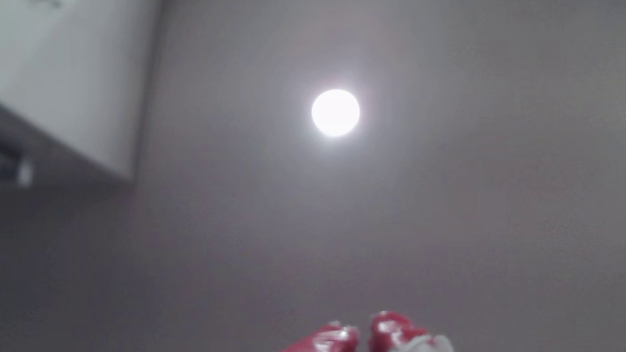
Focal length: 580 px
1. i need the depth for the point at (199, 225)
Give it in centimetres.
Close to 97.8 centimetres.
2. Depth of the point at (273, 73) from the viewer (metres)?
Close to 1.021 metres.
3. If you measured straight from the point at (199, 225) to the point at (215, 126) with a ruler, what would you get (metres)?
Roughly 0.179 metres in a straight line.
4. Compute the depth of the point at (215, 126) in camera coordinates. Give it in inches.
That's 39.9 inches.
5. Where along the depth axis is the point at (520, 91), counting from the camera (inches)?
37.5 inches, roughly.
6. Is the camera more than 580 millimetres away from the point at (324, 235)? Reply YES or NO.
YES
